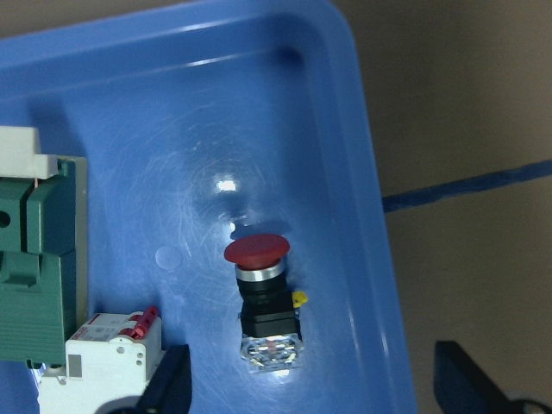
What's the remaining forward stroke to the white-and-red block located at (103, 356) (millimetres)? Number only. 32
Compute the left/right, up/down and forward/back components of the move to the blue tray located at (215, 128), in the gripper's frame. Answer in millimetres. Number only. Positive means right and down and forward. (-44, -93, 52)
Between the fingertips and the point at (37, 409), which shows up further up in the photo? The fingertips
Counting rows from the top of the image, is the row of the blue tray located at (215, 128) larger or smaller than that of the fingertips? Smaller
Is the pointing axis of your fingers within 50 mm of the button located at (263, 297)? Yes
